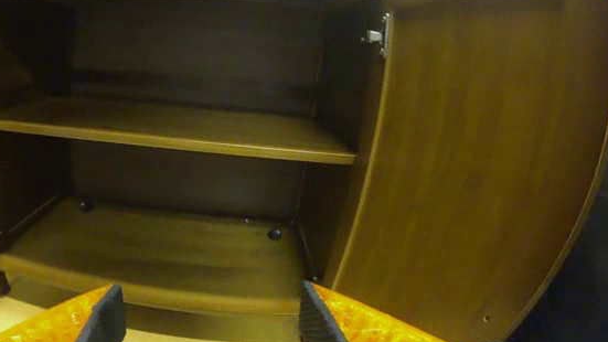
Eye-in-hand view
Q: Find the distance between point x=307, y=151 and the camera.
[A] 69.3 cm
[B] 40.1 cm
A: B
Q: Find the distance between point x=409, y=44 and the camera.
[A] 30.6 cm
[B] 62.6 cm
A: A
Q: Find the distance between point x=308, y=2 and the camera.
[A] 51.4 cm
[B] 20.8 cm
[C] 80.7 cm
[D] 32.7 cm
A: A
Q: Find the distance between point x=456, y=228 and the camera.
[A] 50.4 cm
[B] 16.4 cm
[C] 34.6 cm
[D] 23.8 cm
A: D
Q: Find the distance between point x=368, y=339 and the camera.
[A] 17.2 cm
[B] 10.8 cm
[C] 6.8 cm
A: B
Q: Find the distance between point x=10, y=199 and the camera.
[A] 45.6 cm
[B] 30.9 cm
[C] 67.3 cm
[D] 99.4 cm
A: A
